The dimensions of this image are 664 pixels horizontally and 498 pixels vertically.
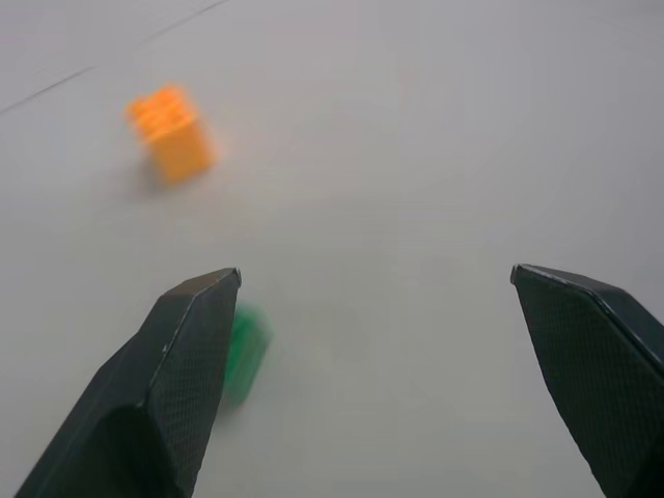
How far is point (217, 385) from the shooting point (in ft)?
0.27

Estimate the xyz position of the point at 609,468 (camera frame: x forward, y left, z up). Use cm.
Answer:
(6.6, -4.6, -3.6)

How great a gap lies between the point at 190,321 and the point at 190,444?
0.02 metres

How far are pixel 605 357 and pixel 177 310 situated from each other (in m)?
0.07

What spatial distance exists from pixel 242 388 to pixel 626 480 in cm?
14.4

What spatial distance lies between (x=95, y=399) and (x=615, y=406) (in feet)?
0.26

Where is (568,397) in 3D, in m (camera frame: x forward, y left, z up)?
(0.077, -0.045, -0.028)

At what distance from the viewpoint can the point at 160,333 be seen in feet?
0.21

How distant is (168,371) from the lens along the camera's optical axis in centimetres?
6.1

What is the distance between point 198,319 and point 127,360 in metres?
0.01

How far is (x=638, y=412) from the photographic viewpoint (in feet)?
0.20

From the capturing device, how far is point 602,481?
0.223 ft

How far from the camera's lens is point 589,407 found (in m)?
0.07

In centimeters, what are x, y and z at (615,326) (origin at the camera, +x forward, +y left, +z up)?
(6.5, -4.6, -1.2)

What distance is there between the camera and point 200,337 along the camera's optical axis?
0.07 metres

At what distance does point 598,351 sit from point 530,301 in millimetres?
24

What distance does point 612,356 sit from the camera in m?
0.07

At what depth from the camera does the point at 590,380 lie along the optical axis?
70 millimetres
